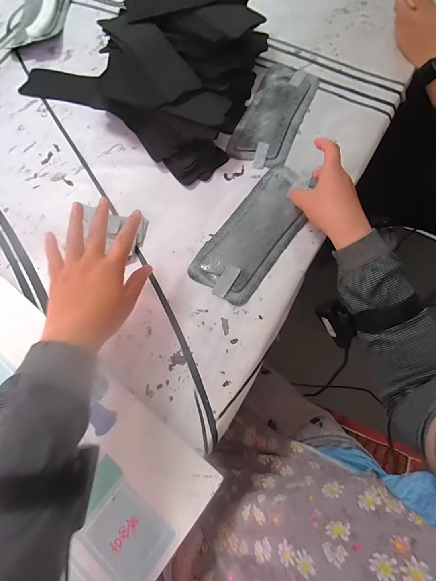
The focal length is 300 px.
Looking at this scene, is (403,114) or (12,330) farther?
(403,114)

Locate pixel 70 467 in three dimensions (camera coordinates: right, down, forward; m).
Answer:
(-0.123, 0.147, 0.252)

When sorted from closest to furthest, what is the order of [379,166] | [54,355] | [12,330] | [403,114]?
[54,355] < [12,330] < [403,114] < [379,166]

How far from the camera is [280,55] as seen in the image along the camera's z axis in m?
0.595

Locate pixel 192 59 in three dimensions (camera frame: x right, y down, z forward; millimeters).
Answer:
(-41, -368, 481)

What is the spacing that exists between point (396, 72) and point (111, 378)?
0.745m

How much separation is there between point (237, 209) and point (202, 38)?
277 mm

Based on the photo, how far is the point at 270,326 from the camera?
40.5cm

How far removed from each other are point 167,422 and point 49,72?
2.210 feet

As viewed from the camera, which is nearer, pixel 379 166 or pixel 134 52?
pixel 134 52

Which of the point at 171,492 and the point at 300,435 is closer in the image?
the point at 171,492

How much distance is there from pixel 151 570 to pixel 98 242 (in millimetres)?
357

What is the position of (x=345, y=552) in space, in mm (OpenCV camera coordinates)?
(100, 206, 238)

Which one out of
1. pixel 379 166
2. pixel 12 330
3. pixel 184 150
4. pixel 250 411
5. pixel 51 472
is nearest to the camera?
pixel 51 472

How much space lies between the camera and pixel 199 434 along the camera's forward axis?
1.178 feet

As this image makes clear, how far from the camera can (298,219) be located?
45.7 centimetres

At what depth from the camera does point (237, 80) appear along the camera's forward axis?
52.0 centimetres

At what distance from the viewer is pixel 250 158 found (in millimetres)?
501

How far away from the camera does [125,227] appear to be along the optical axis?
0.348m

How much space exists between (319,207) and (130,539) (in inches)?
17.57

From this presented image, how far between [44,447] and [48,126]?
1.763 ft

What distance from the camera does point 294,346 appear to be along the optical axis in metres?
1.036

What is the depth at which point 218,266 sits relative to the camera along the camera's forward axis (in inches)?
16.88
